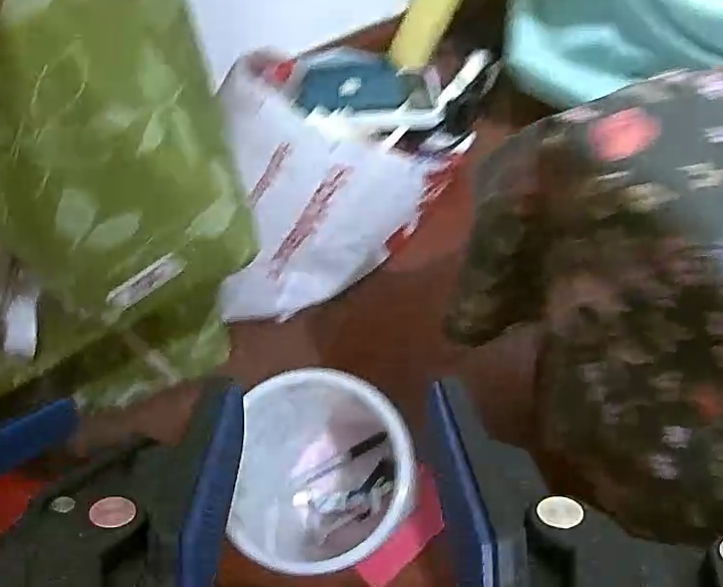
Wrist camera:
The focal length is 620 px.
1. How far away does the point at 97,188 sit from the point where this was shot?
That's 34.2 cm.
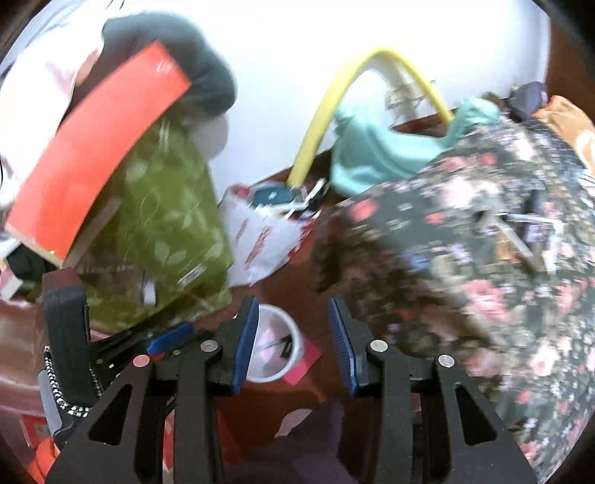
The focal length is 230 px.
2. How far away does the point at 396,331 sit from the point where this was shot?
That's 24.6 cm.
